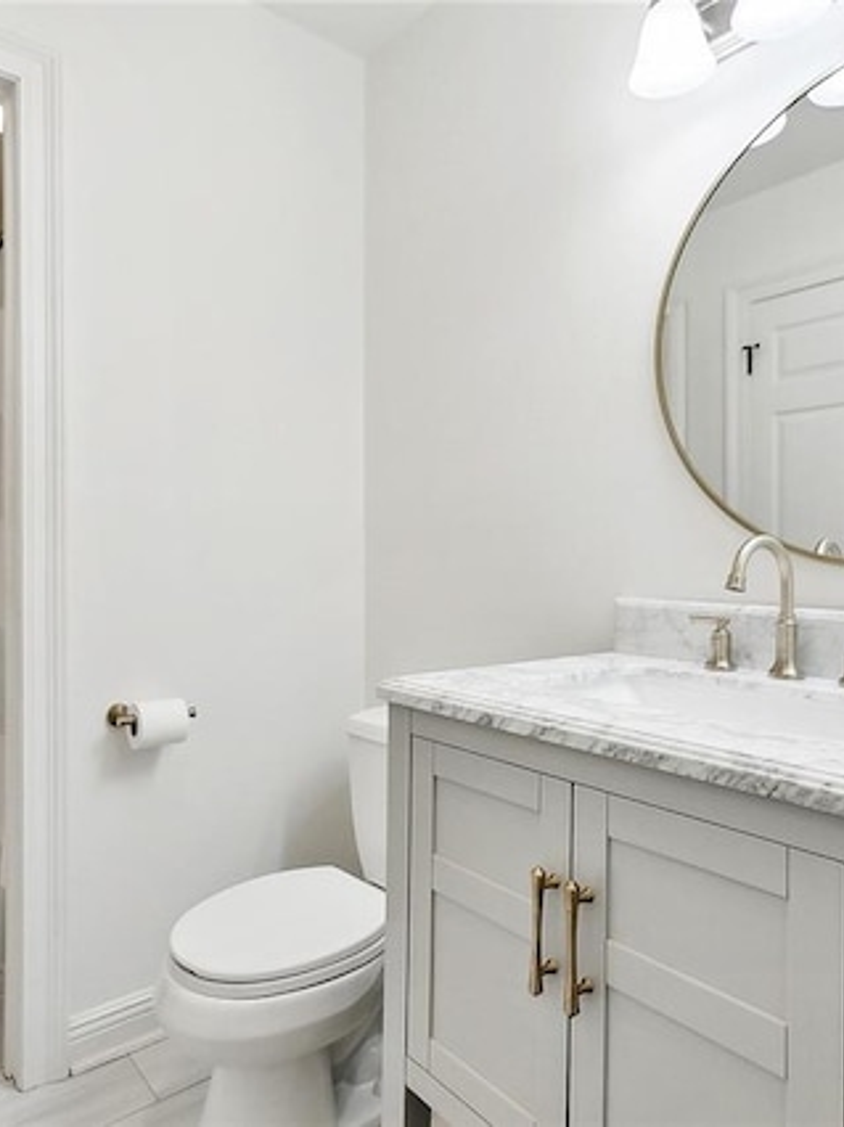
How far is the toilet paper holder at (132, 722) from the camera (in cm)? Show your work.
Opposite edges: (105, 719), (196, 716)
Actual span ~ 19.7 cm
Span in the image = sqrt((196 - 105)**2 + (719 - 716)**2) = 91 px
Focal length ~ 800 px
Distance = focal length * actual span / span in the image = 800 * 19.7 / 91 = 173.2 cm
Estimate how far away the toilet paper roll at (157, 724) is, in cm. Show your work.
Opposite edges: (127, 730), (191, 730)
Actual span ~ 13.7 cm
Span in the image = 191 - 127 = 64 px
Distance = focal length * actual span / span in the image = 800 * 13.7 / 64 = 171.2 cm
